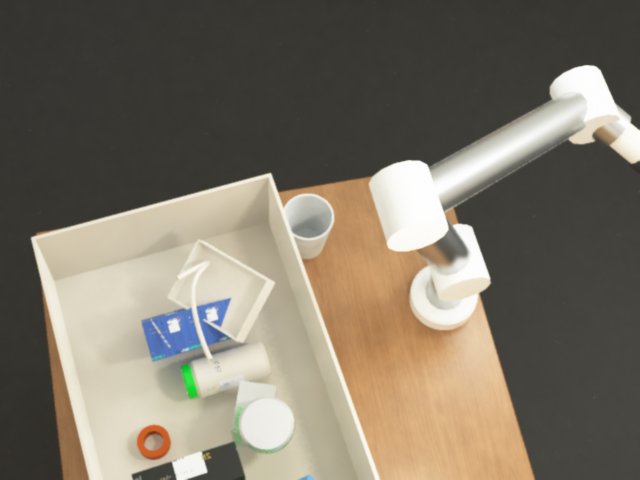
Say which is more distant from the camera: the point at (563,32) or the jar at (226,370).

The point at (563,32) is the more distant one.

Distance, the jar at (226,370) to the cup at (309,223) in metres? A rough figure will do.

Just about 0.3 m.

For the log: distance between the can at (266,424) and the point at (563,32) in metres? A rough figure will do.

~1.8 m

